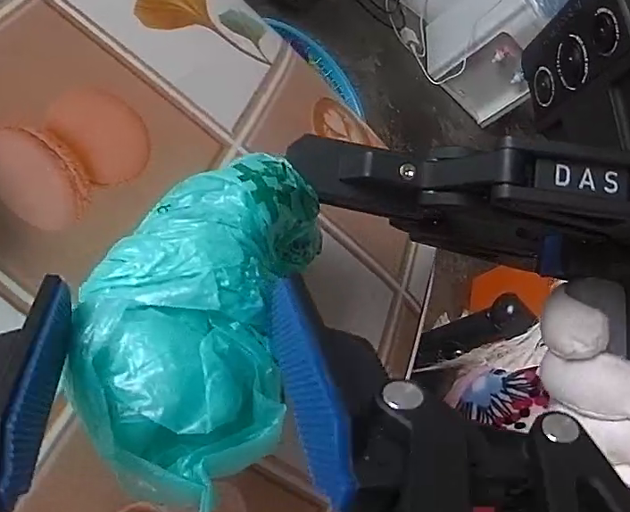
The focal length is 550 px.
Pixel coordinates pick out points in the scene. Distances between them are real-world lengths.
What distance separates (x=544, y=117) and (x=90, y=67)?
0.197 metres

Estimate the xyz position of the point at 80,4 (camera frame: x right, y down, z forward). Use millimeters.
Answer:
(-87, -96, 181)

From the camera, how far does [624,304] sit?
0.590ft

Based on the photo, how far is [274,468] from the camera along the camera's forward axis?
177 mm

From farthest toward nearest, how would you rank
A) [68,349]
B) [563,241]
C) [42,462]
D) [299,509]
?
[563,241] → [299,509] → [42,462] → [68,349]

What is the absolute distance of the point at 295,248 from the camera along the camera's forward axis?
6.29 inches

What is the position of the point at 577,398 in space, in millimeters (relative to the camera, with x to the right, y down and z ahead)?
(101, 55, 185)

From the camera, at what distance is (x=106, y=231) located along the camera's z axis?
16.2 cm

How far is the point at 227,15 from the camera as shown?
233 mm

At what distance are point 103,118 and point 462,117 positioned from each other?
1.459 meters

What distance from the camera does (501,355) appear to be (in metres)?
0.534

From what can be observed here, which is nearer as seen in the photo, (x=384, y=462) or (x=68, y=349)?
(x=384, y=462)

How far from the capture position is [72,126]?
6.49 inches

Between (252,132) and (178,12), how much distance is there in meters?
0.062

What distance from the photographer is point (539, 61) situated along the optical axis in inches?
9.15

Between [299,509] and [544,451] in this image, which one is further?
[299,509]

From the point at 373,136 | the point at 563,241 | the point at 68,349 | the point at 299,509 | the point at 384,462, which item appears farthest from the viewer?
the point at 373,136

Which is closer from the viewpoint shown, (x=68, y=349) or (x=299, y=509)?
(x=68, y=349)

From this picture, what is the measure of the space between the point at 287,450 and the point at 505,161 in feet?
0.380

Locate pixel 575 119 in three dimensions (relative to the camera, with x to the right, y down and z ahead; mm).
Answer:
(113, -50, 209)

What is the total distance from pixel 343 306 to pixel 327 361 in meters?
0.123

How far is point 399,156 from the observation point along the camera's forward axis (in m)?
0.171
